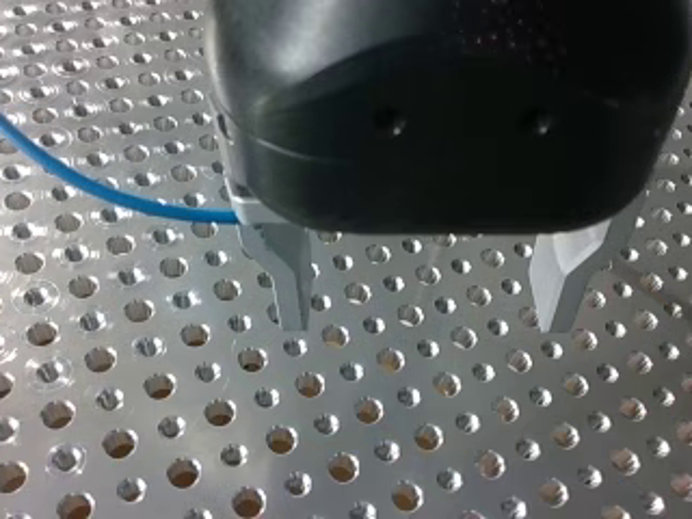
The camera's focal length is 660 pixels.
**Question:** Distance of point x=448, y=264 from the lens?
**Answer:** 24.0 centimeters

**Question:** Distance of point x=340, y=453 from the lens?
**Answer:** 18.8 centimeters

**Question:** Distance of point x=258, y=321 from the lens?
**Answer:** 21.3 centimeters

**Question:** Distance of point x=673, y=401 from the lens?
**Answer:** 21.5 centimeters

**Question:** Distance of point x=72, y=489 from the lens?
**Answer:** 17.4 centimeters

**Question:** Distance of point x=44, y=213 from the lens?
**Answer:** 23.0 centimeters

